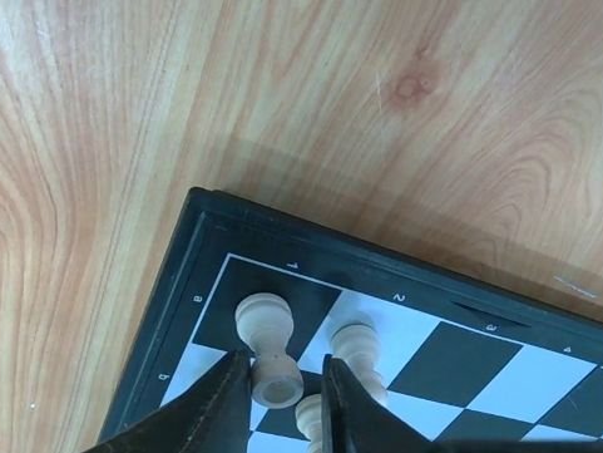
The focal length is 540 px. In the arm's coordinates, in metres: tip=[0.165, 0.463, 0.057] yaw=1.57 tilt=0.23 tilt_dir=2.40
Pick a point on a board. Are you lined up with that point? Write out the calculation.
Board: at (463, 364)
Going straight down, the gripper lands at: (284, 363)
Gap right in the picture ≈ 0.064 m
Gap up in the picture ≈ -0.029 m
Picture right, in the arm's axes = (cos(yaw), sin(yaw)) = (cos(1.57), sin(1.57)) = (0.001, 1.000)
Picture up, in the arm's axes = (-sin(yaw), cos(yaw)) = (-1.000, 0.001)
Move = gap right × picture right + gap up × picture up = 0.064 × (0.001, 1.000) + (-0.029) × (-1.000, 0.001) = (0.029, 0.064) m
New position = tip + move = (0.165, 0.463) + (0.029, 0.064) = (0.194, 0.527) m
Length of the move = √(0.029² + 0.064²) = 0.070 m
Lined up (within 0.02 m)? 0.070 ≥ 0.02, so no
